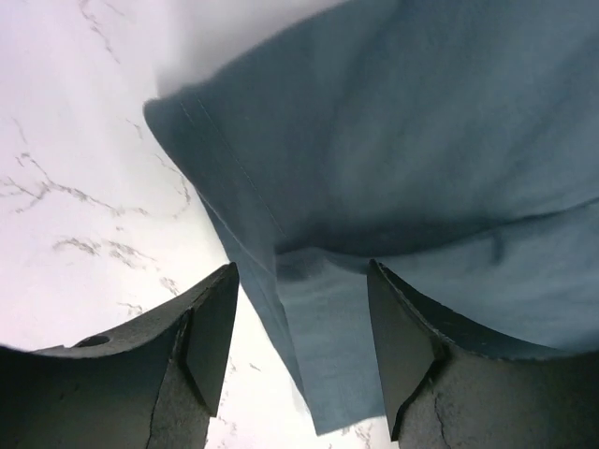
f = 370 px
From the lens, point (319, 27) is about 5 in away.
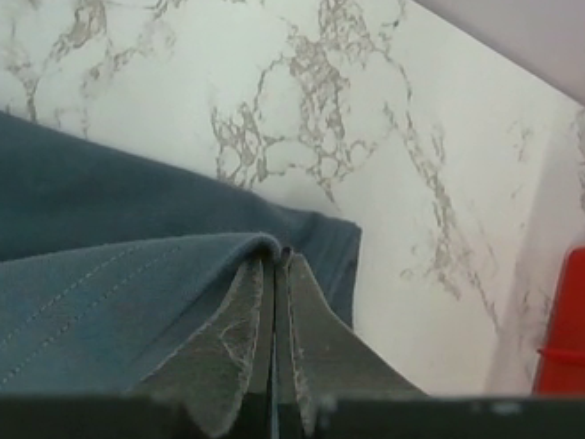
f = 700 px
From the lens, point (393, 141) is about 12 in away.
